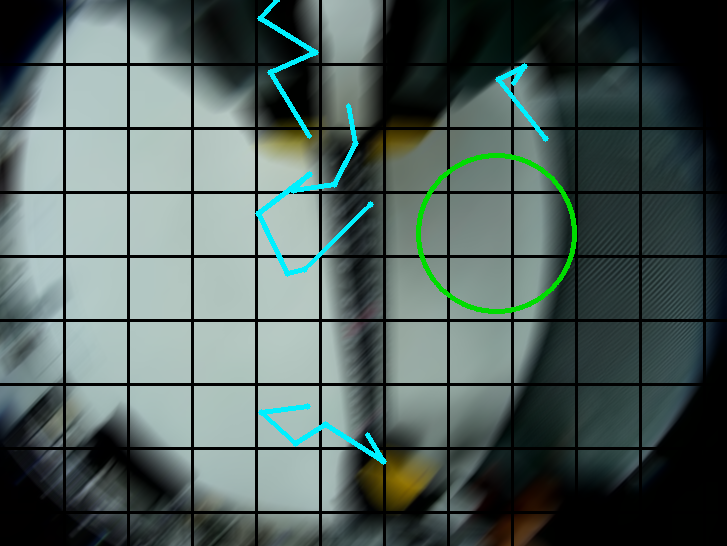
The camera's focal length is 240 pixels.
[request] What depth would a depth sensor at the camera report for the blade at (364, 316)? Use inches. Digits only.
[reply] 5.5
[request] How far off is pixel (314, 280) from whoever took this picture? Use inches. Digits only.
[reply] 5.7
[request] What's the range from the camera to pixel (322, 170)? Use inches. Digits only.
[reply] 5.0
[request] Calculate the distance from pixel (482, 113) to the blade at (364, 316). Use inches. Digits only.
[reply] 6.0
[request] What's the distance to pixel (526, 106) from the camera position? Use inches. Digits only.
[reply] 4.6
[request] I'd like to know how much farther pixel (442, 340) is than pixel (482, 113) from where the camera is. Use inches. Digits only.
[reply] 1.6
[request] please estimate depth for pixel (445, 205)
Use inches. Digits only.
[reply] 5.3
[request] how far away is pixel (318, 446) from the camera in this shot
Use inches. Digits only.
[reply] 7.4
